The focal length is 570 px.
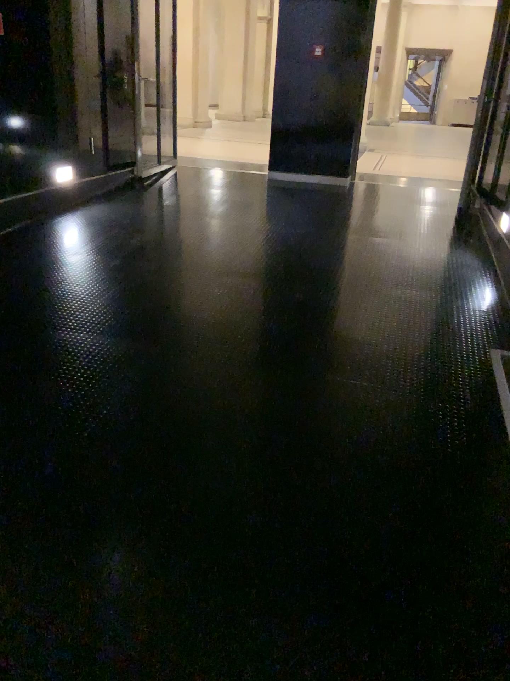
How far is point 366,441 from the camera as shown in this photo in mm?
2420

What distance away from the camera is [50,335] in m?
3.15

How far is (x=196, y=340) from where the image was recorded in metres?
3.17

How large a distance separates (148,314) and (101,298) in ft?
1.39

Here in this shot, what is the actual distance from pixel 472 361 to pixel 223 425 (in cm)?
147

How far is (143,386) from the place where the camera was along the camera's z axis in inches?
107

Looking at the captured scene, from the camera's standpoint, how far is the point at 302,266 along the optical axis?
4285 mm

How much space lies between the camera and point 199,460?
226cm

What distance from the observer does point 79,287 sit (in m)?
3.83

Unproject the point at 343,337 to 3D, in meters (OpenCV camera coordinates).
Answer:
(0.51, 0.03, 3.28)

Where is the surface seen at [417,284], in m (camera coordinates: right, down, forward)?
(1.16, -0.34, 4.03)

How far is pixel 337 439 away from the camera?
2432 mm

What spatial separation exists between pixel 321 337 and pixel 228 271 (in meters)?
1.17

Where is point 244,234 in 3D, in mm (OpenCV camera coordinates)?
(-85, -873, 4996)

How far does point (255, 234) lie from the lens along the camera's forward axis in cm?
499
